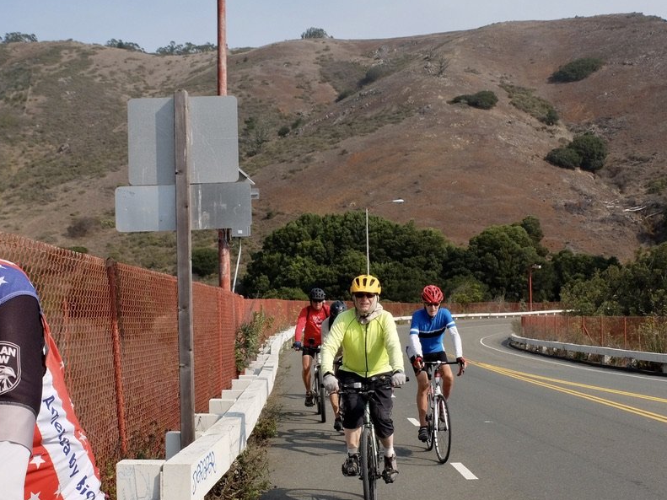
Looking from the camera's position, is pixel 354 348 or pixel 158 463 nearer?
pixel 158 463

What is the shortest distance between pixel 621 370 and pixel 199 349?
1880 cm

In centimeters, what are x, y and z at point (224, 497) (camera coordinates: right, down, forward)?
(-90, 203, 773)

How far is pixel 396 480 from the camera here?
9574 millimetres

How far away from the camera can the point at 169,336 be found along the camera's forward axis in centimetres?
961

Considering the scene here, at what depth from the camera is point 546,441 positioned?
1183 cm

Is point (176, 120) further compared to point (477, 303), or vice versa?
point (477, 303)

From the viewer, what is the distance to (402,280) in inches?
3089

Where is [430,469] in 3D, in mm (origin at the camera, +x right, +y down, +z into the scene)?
(1044, 2360, 10151)

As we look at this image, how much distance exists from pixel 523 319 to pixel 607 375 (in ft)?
72.6

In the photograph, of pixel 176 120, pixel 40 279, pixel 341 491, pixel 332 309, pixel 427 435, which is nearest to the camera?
pixel 40 279

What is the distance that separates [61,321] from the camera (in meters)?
5.42

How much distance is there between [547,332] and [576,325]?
349 cm

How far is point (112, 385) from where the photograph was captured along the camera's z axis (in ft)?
21.4

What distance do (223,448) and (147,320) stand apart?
165 cm

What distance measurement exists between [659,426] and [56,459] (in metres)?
12.2

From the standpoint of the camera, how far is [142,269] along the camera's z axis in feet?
26.8

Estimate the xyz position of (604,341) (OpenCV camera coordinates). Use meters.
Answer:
(9.46, 3.22, 33.15)

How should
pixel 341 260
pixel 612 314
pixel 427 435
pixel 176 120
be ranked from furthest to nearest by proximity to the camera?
pixel 341 260, pixel 612 314, pixel 427 435, pixel 176 120

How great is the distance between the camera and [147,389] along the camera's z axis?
26.4ft

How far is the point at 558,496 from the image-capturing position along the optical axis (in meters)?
8.51

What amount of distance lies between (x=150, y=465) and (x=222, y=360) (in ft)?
28.0
